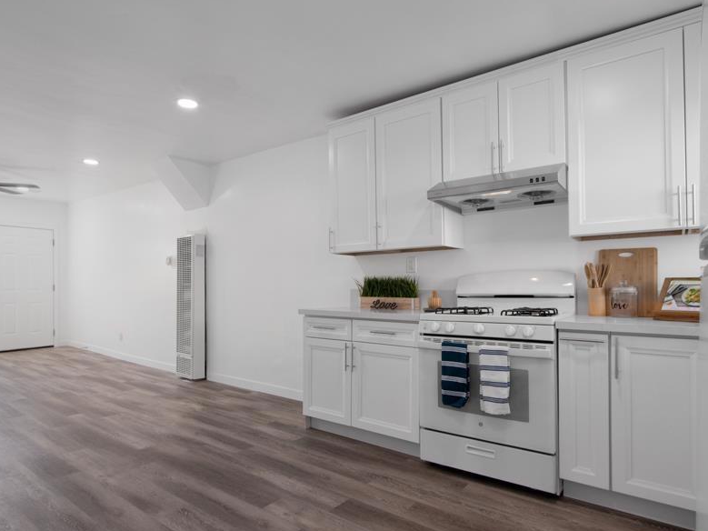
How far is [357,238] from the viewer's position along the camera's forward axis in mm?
3544

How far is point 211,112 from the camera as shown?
3782 millimetres

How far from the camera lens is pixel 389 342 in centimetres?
299

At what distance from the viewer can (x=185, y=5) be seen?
7.74 feet

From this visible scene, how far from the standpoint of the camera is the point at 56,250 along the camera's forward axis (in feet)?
26.1

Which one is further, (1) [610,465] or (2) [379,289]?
(2) [379,289]

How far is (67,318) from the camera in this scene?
313 inches

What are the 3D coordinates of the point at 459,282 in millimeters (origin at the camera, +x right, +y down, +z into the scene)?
(799, 130, 3313)

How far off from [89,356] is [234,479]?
5422 mm

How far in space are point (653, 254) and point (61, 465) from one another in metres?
3.90

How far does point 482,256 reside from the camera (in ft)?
10.7

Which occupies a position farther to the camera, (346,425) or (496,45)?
(346,425)

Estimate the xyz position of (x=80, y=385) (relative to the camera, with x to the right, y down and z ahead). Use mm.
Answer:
(-3116, 1366, 4984)

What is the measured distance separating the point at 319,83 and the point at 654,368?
2.74 meters

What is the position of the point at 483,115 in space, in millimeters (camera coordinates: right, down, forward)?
(848, -979, 2904)

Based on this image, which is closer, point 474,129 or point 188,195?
point 474,129

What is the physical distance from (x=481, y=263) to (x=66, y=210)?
7.91 m

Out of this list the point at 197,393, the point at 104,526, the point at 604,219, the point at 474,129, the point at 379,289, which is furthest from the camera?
the point at 197,393

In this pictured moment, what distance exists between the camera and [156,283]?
6.06 m

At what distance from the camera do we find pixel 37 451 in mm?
3032

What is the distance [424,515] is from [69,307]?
798 centimetres

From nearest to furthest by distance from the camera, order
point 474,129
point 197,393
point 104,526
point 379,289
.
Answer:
point 104,526 < point 474,129 < point 379,289 < point 197,393

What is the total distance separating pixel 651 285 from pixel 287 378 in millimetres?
3233
